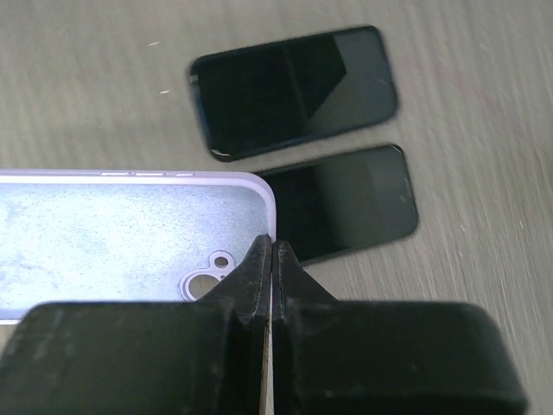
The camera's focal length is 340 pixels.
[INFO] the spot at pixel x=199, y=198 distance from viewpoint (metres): 0.153
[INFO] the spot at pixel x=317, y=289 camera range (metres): 0.091
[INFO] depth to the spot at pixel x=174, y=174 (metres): 0.145
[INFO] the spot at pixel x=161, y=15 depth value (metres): 0.239
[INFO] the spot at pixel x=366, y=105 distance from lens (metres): 0.255
